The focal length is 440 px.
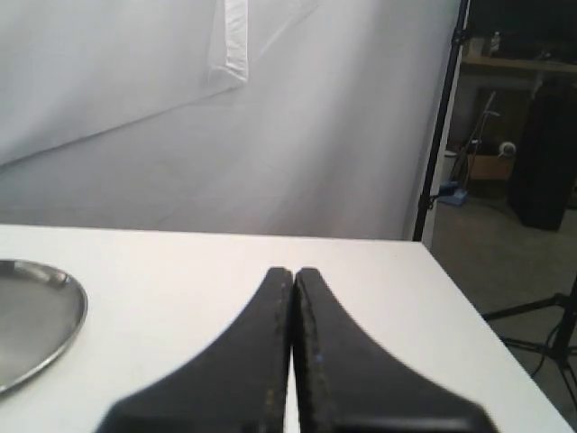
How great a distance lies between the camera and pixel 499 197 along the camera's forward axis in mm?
3564

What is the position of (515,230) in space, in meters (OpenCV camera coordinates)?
(1.492, 0.213, 2.940)

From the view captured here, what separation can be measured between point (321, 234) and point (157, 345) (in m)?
0.821

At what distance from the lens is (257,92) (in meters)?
1.094

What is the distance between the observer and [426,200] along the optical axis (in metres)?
1.166

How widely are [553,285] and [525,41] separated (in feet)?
6.938

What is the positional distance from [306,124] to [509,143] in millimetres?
2909

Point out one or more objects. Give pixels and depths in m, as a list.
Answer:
- black pole (444, 118): 1.111 m

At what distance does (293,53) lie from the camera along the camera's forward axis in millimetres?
1066

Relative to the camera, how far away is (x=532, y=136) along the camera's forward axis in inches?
123.00

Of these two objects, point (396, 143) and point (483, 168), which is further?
point (483, 168)

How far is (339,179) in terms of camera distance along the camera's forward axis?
118.8 cm

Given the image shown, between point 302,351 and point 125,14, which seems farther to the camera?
point 125,14

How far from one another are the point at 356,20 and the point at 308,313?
1.069m

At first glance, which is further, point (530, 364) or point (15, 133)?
point (530, 364)

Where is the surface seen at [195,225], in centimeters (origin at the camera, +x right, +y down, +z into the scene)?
(-25.3, 7.6, 121.6)

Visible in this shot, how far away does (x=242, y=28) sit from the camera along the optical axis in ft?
3.373

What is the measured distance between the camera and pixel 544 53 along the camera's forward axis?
3.498 m
